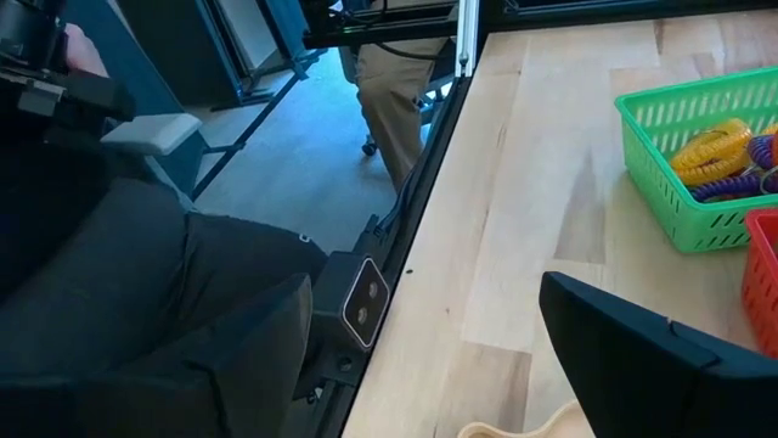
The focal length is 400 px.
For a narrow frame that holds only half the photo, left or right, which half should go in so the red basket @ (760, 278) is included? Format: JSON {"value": "right"}
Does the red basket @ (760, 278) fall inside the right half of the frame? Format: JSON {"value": "yes"}
